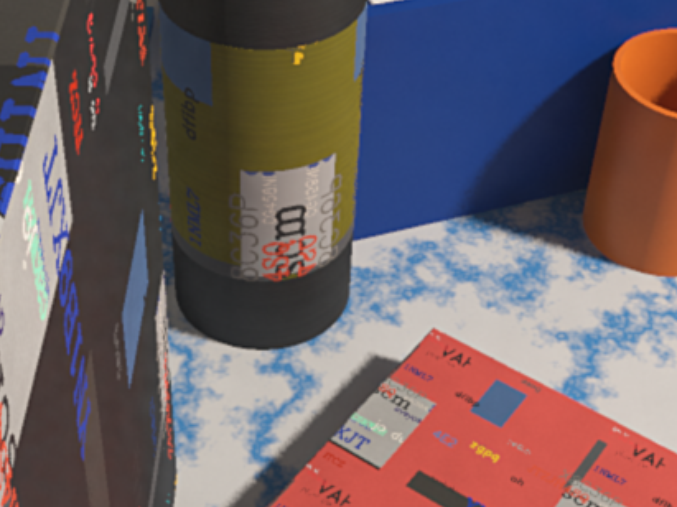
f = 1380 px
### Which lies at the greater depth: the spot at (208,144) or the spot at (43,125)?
spot at (208,144)

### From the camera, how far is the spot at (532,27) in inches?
22.8

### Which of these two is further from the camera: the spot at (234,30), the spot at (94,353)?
spot at (234,30)

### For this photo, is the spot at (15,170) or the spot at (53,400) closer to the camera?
spot at (15,170)

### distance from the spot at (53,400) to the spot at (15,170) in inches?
2.3

